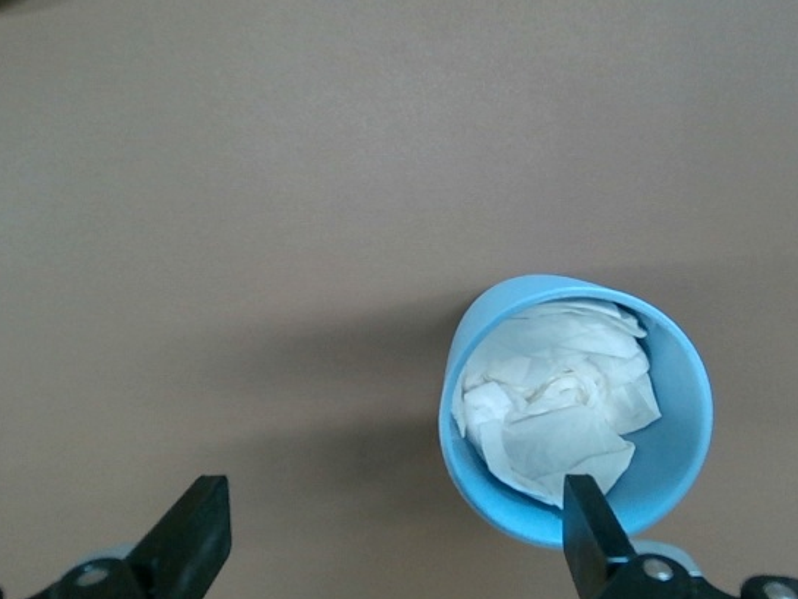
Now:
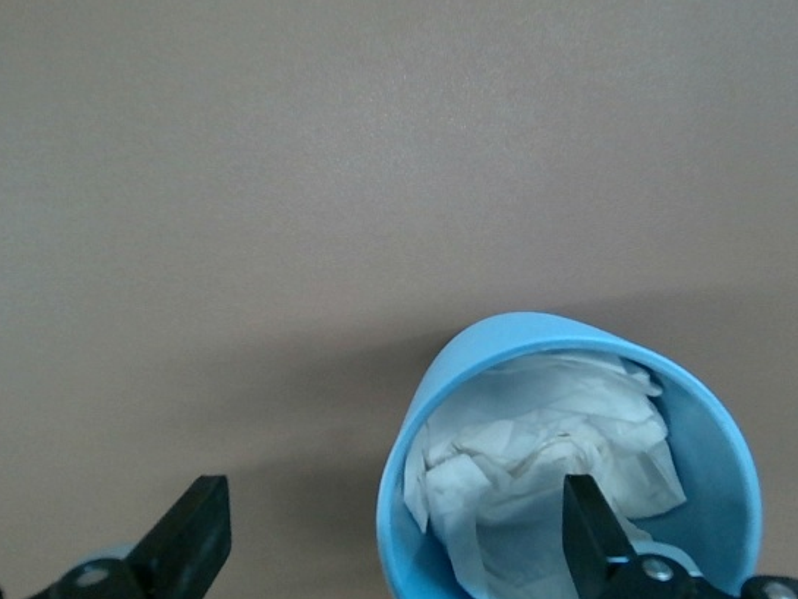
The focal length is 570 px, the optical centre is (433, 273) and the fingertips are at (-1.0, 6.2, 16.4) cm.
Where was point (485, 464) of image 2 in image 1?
[508, 391]
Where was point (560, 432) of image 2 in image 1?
[565, 369]
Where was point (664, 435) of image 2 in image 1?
[646, 369]
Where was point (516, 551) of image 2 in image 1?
[530, 456]
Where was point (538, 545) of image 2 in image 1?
[547, 452]
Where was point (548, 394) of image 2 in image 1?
[559, 336]
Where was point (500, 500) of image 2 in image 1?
[518, 418]
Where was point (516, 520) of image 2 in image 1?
[530, 434]
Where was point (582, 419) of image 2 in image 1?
[583, 357]
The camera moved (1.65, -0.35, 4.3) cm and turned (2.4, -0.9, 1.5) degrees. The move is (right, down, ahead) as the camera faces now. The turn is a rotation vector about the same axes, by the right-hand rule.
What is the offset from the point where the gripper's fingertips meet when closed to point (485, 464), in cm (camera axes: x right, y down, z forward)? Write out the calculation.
Same point in image 1: (508, 391)
Lens distortion: small
Without the rotation = (508, 391) rotated by (-2.4, 0.9, -1.5) degrees = (521, 414)
Parallax in y = 414 - 464 = -50 px
Pixels from centre = 414 - 273 = 141 px
Depth = (focal length · move down - pixels from centre · move ahead) / parallax = (570 · (-0.35) - 141 · 4.3) / (-50) = (-199.5 - 606.3) / (-50) = -805.8 / (-50) = 16.1 cm
Right of the camera = (x - centre x) · depth / focal length = (485 - 433) · 16.1 / 570 = 1.5 cm
Down from the camera = (y - centre y) · depth / focal length = (464 - 273) · 16.1 / 570 = 5.4 cm
Offset = (right, down, depth) - fingertips = (1.5, 5.4, 16.1) - (-1.0, 6.2, 16.4) = (2.5, -0.8, -0.3) cm
If I closed now, would that point be between the fingertips? maybe
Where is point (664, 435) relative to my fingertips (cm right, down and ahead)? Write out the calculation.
Same point in image 1: (646, 369)
Lens distortion: small
Without the rotation = (646, 369) rotated by (-2.4, 0.9, -1.5) degrees = (661, 389)
Parallax in y = 389 - 435 = -46 px
Pixels from centre = 389 - 273 = 116 px
Depth = (focal length · move down - pixels from centre · move ahead) / parallax = (570 · (-0.35) - 116 · 4.3) / (-46) = (-199.5 - 498.8) / (-46) = -698.3 / (-46) = 15.2 cm
Right of the camera = (x - centre x) · depth / focal length = (664 - 433) · 15.2 / 570 = 6.2 cm
Down from the camera = (y - centre y) · depth / focal length = (435 - 273) · 15.2 / 570 = 4.3 cm
Offset = (right, down, depth) - fingertips = (6.2, 4.3, 15.2) - (-1.0, 6.2, 16.4) = (7.2, -1.9, -1.2) cm
If I closed now, would that point be between the fingertips? no
